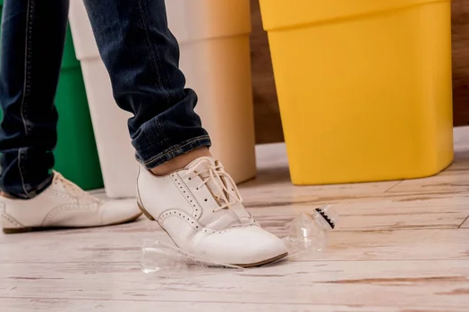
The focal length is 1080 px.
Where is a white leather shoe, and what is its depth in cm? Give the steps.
Location: (207, 215)
Edges: (140, 172), (278, 259)
Span in the image = sqrt((278 - 140)^2 + (259 - 172)^2) = 163 px
Physical span ≈ 23.0 cm
Distance from the camera = focal length * physical span / span in the image = 1080 * 23.0 / 163 = 152.4 cm
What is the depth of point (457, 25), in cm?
221.9
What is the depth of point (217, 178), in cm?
152.7
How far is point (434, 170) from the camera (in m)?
1.93
